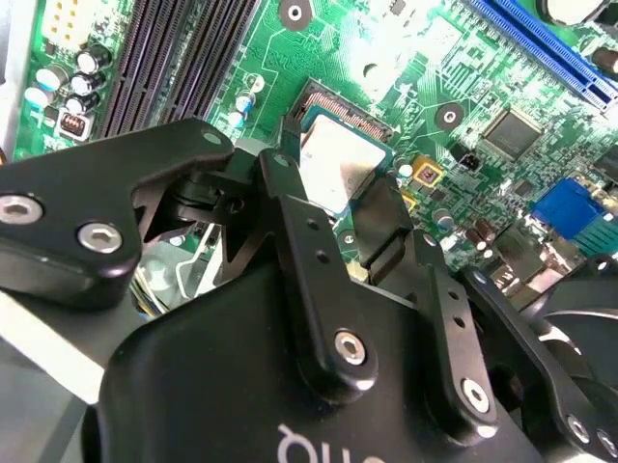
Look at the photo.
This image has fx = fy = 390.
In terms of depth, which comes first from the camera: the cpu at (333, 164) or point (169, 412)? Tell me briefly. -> It's point (169, 412).
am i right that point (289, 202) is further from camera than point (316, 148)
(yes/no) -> No
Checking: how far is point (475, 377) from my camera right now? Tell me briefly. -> The depth is 79 mm.
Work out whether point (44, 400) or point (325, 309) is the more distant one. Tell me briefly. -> Probably point (44, 400).
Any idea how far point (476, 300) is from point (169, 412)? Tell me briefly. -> It comes to 103 mm.
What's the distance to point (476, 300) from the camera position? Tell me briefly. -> Estimated at 123 mm.
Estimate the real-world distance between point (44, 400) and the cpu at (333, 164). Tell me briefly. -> I get 209 mm.
